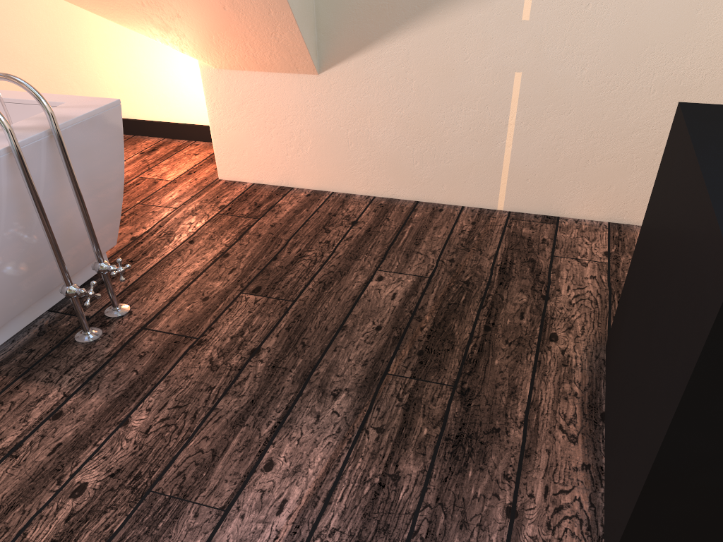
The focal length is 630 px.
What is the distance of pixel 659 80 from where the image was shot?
7.70 feet

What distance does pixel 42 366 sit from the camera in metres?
1.95

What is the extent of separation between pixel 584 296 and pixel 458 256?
512mm

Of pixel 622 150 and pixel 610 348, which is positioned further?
pixel 622 150

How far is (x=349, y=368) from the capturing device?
6.28 ft

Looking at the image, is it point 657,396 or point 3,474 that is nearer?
point 657,396

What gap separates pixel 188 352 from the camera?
78.6 inches

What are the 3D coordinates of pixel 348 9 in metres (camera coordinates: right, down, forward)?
(-0.05, -1.17, 2.56)

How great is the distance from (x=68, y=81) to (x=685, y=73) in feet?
11.1

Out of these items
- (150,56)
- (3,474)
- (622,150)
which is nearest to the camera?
(3,474)

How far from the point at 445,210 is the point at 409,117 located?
45cm

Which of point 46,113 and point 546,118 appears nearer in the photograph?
point 46,113

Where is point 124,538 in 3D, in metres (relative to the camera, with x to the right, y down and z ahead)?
(-0.54, 0.56, 1.44)

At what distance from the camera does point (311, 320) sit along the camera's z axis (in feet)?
7.00

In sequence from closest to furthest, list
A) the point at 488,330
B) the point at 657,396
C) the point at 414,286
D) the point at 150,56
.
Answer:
1. the point at 657,396
2. the point at 488,330
3. the point at 414,286
4. the point at 150,56

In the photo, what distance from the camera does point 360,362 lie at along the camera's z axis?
1938 millimetres

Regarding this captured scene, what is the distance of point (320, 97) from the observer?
110 inches

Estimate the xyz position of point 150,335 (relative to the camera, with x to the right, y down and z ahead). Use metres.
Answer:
(-0.70, 0.13, 2.08)

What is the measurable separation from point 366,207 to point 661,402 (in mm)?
1974

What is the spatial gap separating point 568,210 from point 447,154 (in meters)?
0.58

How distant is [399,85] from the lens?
8.75 ft

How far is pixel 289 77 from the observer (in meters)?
2.80

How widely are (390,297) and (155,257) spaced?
991 millimetres
